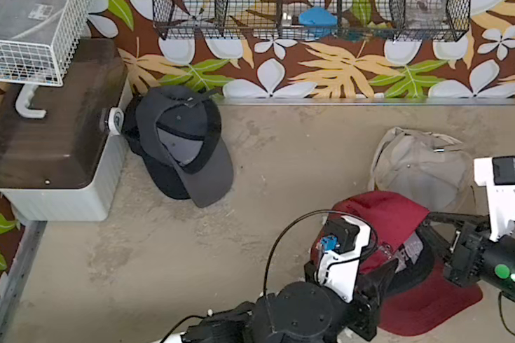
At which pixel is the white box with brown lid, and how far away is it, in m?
(48, 151), 0.935 m
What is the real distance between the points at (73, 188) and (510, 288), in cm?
73.0
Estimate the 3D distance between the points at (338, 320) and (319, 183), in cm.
52.7
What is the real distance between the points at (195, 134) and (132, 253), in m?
0.279
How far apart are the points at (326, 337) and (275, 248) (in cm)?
15.6
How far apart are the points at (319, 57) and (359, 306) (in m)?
0.713
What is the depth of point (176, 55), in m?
1.183
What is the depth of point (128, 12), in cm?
107.5
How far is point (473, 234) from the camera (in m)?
0.534
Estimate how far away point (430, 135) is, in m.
1.040
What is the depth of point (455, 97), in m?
1.276
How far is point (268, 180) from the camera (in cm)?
109.3
